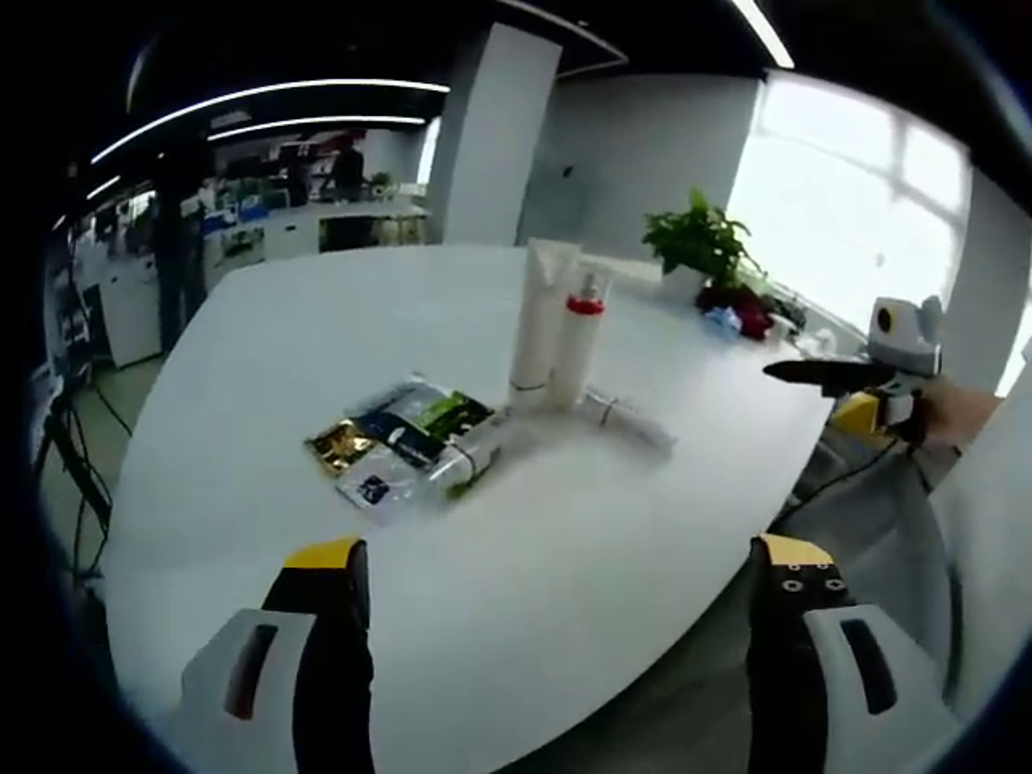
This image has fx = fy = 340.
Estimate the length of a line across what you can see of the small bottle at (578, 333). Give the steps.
Actual span: about 16.3 cm
Edges: (562, 408), (593, 267)
Apparent span = sqrt((593 - 562)^2 + (408 - 267)^2) = 144 px
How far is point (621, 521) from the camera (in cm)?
28.0
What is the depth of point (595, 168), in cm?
255.7
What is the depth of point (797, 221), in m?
1.57
